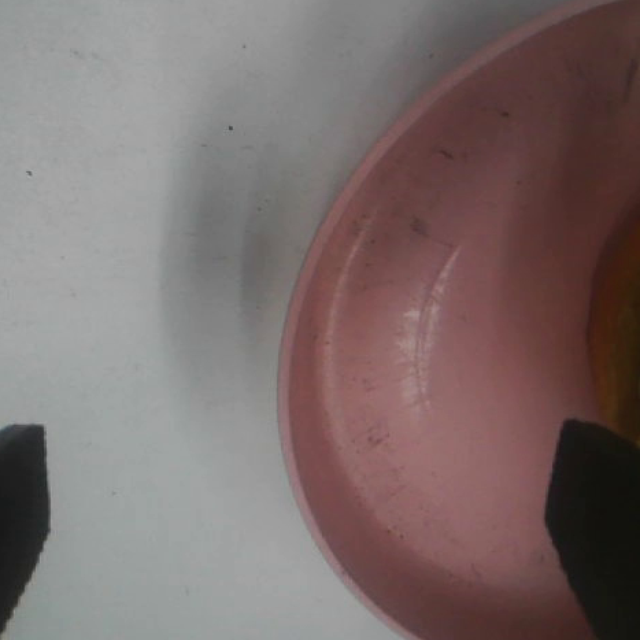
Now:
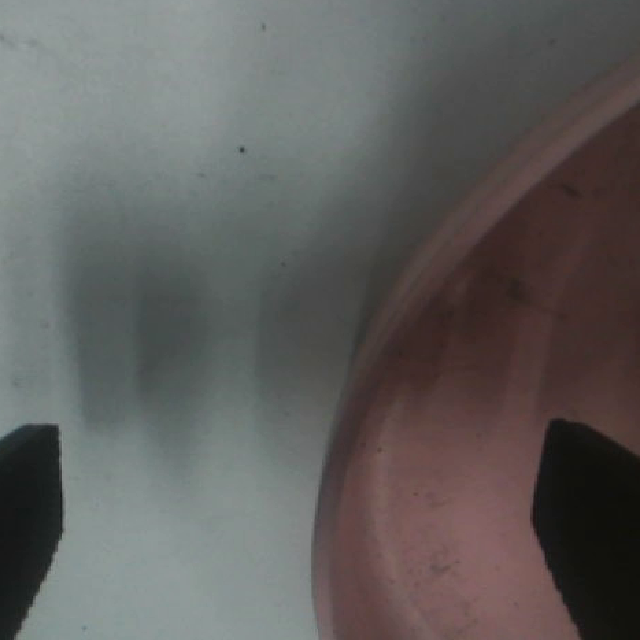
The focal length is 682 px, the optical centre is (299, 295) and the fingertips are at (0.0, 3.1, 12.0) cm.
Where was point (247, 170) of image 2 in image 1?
[234, 142]
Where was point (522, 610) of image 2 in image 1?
[438, 479]
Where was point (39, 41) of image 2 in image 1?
[99, 55]
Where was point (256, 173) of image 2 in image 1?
[241, 144]
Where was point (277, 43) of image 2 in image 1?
[254, 56]
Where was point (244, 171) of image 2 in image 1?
[233, 143]
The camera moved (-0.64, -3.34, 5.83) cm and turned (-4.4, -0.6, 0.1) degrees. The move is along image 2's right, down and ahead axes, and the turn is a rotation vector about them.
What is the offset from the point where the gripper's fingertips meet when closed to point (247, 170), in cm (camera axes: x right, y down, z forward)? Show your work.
Same point in image 1: (234, 142)
Lens distortion: small
With the camera's turn undone = (234, 142) rotated by (4.4, 0.6, -0.1) degrees = (240, 86)
Disparity in y = 86 − 170 = -84 px
Pixels from centre = 86 − 295 = -209 px
Depth = (focal length × move down − pixels from centre × move ahead) ÷ disparity = (682 × (-3.34) − (-209) × 5.83) ÷ (-84) = (-2277.88 − (-1218.47)) ÷ (-84) = -1059.41 ÷ (-84) = 12.6 cm
Right of the camera = (x − centre x) × depth ÷ focal length = (247 − 299) × 12.6 ÷ 682 = -1.0 cm
Down from the camera = (y − centre y) × depth ÷ focal length = (170 − 295) × 12.6 ÷ 682 = -2.3 cm
Offset = (right, down, depth) − fingertips = (-1.0, -2.3, 12.6) − (0.0, 3.1, 12.0) = (-1.0, -5.4, 0.6) cm
Between the fingers? no
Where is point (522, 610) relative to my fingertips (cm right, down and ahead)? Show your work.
Same point in image 1: (438, 479)
Lens distortion: small
With the camera's turn undone = (438, 479) rotated by (4.4, 0.6, -0.1) degrees = (443, 424)
Disparity in y = 424 − 610 = -186 px
Pixels from centre = 424 − 295 = 129 px
Depth = (focal length × move down − pixels from centre × move ahead) ÷ disparity = (682 × (-3.34) − 129 × 5.83) ÷ (-186) = (-2277.88 − 752.07) ÷ (-186) = -3029.95 ÷ (-186) = 16.3 cm
Right of the camera = (x − centre x) × depth ÷ focal length = (522 − 299) × 16.3 ÷ 682 = 5.3 cm
Down from the camera = (y − centre y) × depth ÷ focal length = (610 − 295) × 16.3 ÷ 682 = 7.5 cm
Offset = (right, down, depth) − fingertips = (5.3, 7.5, 16.3) − (0.0, 3.1, 12.0) = (5.3, 4.4, 4.3) cm
Between the fingers? no
